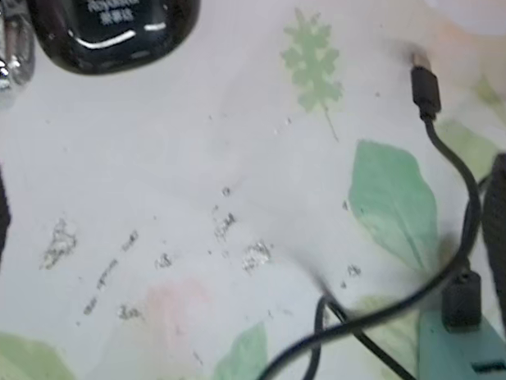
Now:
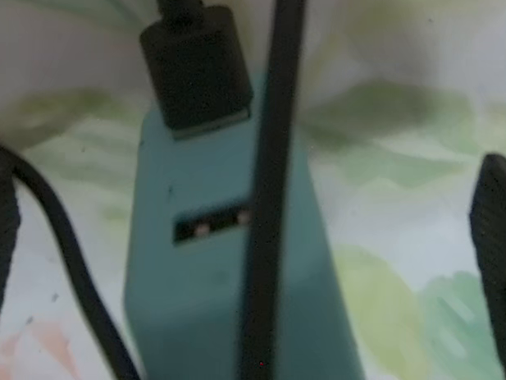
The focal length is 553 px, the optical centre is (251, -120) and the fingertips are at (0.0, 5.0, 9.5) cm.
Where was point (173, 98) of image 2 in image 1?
[450, 313]
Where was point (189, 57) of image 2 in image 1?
[462, 297]
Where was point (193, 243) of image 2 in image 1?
[479, 374]
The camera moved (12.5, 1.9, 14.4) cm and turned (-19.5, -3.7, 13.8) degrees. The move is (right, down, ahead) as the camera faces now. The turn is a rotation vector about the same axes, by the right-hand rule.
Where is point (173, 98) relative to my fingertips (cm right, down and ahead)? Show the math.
In image 1: (450, 313)
Lens distortion: small
With the camera's turn undone = (450, 313) rotated by (19.5, 3.7, -13.8) degrees = (520, 22)
Disparity in x = 520 − 173 = 347 px
Pixels from centre = 520 − 251 = 269 px
Depth = (focal length × move right − pixels from centre × move ahead) ÷ disparity = (553 × 12.5 − 269 × 14.4) ÷ 347 = (6912.5 − 3873.6) ÷ 347 = 3038.9 ÷ 347 = 8.8 cm
Right of the camera ≈ -1.2 cm
Down from the camera ≈ 3.2 cm
Offset = (right, down, depth) − fingertips = (-1.2, 3.2, 8.8) − (0.0, 5.0, 9.5) = (-1.2, -1.8, -0.7) cm
Between the fingers? no
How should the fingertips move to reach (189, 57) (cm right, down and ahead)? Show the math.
In image 1: (462, 297)
Lens distortion: small
With the camera's turn undone = (462, 297) rotated by (19.5, 3.7, -13.8) degrees = (530, 9)
Disparity in x = 530 − 189 = 341 px
Pixels from centre = 530 − 251 = 279 px
Depth = (focal length × move right − pixels from centre × move ahead) ÷ disparity = (553 × 12.5 − 279 × 14.4) ÷ 341 = (6912.5 − 4017.6) ÷ 341 = 2894.9 ÷ 341 = 8.5 cm
Right of the camera ≈ -1.0 cm
Down from the camera ≈ 2.5 cm
Offset = (right, down, depth) − fingertips = (-1.0, 2.5, 8.5) − (0.0, 5.0, 9.5) = (-1.0, -2.5, -1.0) cm
Between the fingers? no
